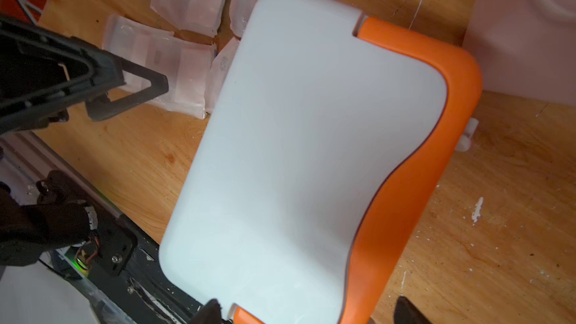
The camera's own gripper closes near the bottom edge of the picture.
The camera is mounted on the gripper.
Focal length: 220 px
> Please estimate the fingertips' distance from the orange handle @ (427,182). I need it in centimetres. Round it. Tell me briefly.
Close to 9 cm.
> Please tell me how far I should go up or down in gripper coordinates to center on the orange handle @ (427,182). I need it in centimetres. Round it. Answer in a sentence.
You'd move 3 cm up.
